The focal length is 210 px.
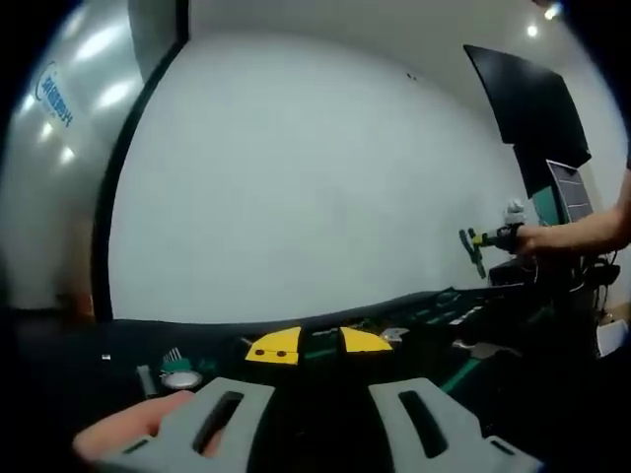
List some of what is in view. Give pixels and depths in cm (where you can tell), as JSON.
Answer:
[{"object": "green-handled pliers", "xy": [472, 252]}, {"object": "dark screen", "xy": [527, 108]}, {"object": "black table", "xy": [59, 345]}, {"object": "open toolbox", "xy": [446, 307], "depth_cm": 35.0}]

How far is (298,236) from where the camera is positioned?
66.6 centimetres

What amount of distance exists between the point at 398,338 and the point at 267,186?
1.918 ft

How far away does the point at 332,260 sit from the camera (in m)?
0.69

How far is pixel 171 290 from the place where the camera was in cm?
49.9

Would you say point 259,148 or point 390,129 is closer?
point 259,148

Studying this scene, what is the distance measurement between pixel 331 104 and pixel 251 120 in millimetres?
379

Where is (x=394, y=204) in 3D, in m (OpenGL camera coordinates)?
(0.309, 0.132, -0.819)

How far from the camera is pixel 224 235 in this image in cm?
58.8

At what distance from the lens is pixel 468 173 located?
3.590 ft

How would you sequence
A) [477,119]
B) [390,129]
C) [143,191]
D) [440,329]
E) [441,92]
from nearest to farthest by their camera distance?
[440,329], [143,191], [390,129], [441,92], [477,119]

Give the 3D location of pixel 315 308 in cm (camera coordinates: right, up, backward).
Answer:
(-1.6, -23.3, -64.2)

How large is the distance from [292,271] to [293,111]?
0.63m

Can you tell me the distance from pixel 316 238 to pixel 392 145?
603 mm

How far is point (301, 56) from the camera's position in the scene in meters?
0.85

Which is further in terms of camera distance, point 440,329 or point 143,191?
point 143,191

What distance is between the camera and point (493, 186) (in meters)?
1.25

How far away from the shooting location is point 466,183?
105.9cm
